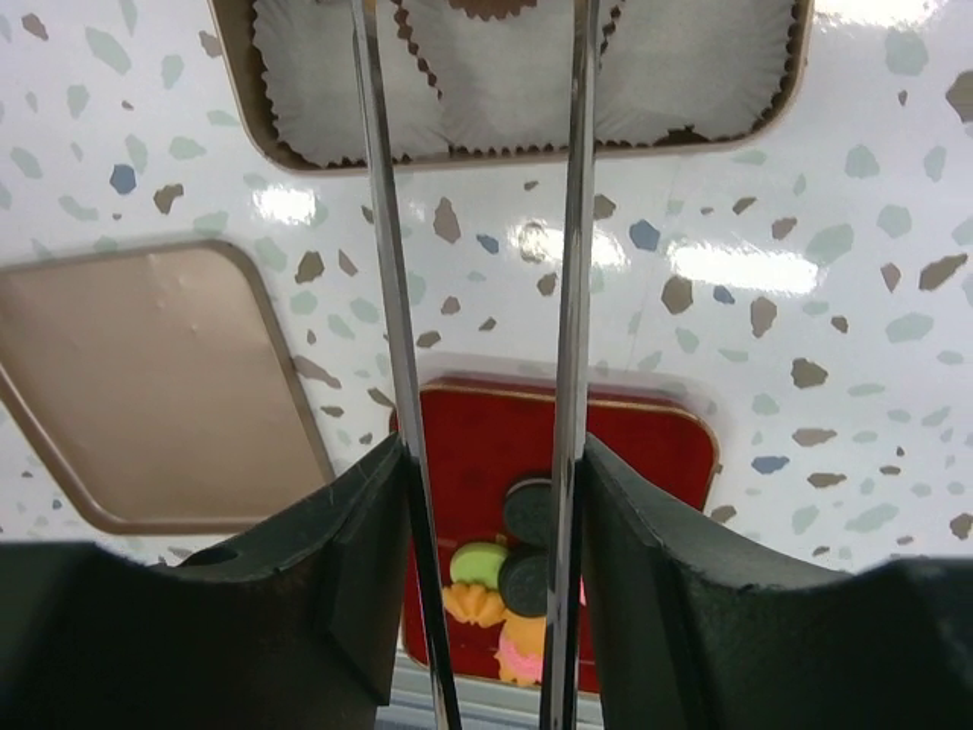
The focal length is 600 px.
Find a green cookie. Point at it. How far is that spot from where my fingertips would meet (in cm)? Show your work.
Where the fingertips would meet: pixel (492, 446), depth ≈ 14.9 cm
Green cookie: pixel (478, 561), depth ≈ 36.9 cm
Ahead = object depth − fingertip depth = 36.9 − 14.9 = 22.0 cm
Right of the fingertips ≈ -1.1 cm
Down from the fingertips ≈ 9.8 cm
Total distance = √(ahead² + right² + down²) = √(22.0² + (-1.1)² + 9.8²) = 24.1 cm
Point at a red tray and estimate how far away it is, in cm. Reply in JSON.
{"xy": [488, 429], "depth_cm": 32.6}
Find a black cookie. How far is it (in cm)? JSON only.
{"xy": [525, 569], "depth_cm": 35.4}
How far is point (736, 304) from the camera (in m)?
0.276
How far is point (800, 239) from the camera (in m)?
0.258
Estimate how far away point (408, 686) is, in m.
0.463
